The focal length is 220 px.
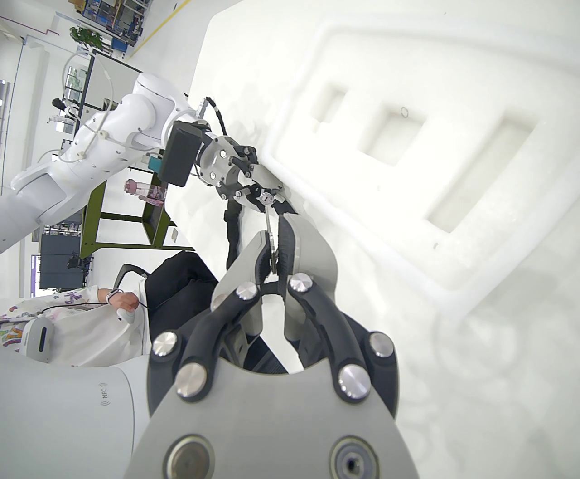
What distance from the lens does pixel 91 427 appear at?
0.866 feet

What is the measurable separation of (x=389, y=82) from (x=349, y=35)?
0.088 m

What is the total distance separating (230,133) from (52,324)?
83.0 centimetres

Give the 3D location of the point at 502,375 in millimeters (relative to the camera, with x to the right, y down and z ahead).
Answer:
(187, 120, 160)

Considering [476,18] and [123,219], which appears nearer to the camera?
[476,18]

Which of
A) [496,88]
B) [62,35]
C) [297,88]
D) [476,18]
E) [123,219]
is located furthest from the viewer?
[62,35]

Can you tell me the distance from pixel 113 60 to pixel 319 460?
7.211ft

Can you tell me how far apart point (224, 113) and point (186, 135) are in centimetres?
32.4

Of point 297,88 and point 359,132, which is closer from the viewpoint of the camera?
point 359,132

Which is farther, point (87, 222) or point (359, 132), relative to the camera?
point (87, 222)

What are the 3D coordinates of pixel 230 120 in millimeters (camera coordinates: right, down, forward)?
(-112, -247, 474)

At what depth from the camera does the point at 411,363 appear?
21.2 centimetres

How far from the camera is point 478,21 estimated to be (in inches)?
6.06

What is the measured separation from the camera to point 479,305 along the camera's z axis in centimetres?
17.7

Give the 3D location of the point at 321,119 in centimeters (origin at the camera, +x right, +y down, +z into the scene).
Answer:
(5.0, -14.0, 26.6)

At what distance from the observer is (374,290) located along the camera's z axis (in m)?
0.244

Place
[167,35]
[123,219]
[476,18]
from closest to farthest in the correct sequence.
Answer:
[476,18], [123,219], [167,35]

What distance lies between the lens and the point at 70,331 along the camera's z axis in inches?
26.42

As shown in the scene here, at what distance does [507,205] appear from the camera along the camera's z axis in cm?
14.1

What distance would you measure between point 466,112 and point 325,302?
7.92 inches

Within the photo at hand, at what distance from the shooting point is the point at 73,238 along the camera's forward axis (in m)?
4.860

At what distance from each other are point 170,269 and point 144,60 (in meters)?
5.734

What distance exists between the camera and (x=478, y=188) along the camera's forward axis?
157 millimetres
